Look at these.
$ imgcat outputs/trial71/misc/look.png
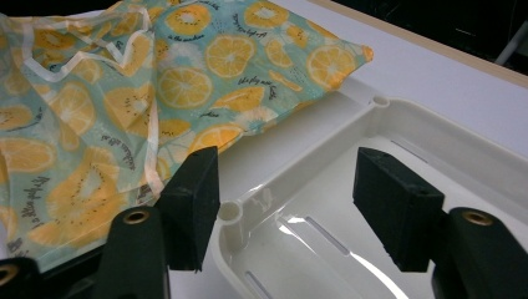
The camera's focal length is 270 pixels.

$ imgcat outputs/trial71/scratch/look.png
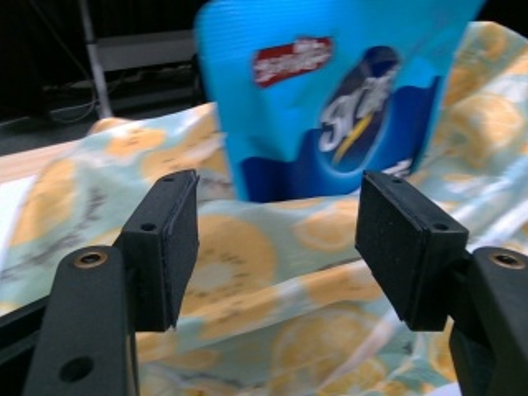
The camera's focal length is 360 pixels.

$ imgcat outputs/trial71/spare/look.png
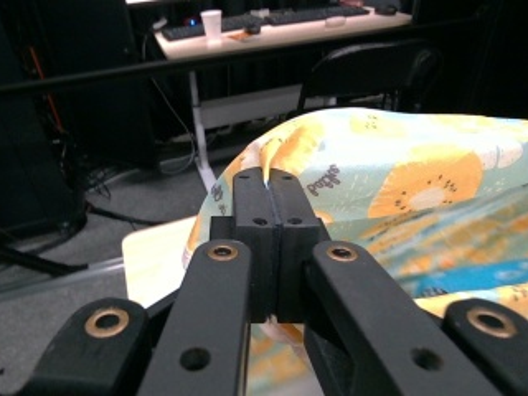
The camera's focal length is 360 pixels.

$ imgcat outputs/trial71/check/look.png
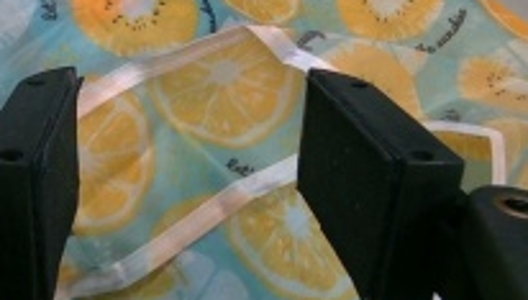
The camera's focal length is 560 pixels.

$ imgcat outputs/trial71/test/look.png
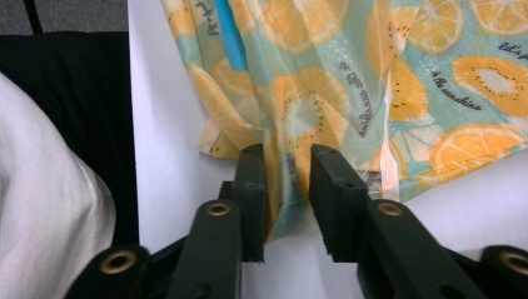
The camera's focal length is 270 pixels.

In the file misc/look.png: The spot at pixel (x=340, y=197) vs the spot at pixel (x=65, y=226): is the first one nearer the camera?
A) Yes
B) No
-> B
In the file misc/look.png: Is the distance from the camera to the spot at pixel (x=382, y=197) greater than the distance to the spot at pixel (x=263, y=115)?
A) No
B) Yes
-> A
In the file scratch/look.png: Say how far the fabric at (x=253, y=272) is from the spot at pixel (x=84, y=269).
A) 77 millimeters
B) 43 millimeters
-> A
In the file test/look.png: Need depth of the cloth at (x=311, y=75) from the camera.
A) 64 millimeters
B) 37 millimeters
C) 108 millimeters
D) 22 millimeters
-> C
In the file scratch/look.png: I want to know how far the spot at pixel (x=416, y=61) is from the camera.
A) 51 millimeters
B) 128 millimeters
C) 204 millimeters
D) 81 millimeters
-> C
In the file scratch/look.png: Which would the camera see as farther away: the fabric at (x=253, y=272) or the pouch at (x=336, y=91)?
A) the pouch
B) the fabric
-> A
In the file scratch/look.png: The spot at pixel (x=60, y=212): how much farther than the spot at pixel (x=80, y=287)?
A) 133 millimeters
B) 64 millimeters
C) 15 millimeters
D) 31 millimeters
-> B
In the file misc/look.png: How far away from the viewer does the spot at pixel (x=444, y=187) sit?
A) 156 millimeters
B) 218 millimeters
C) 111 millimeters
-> B
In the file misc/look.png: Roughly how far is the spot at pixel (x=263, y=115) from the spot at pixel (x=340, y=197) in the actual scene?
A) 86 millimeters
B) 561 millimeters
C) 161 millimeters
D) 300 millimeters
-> A
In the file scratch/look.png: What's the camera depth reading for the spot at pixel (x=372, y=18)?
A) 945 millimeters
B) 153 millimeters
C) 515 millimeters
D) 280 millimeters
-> B
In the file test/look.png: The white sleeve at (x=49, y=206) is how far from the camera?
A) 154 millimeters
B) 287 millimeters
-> A
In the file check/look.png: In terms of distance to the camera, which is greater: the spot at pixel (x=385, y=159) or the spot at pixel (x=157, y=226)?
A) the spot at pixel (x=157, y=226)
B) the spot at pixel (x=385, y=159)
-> A
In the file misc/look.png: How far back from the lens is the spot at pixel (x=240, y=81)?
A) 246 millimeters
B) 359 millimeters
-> A
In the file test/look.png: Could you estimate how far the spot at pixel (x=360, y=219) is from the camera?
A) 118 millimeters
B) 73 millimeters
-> B
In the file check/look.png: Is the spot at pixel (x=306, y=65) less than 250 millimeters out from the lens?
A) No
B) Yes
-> B
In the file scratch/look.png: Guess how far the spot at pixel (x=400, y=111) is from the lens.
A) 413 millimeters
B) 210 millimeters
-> B
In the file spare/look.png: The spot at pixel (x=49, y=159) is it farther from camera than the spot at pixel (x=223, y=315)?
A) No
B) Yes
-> B
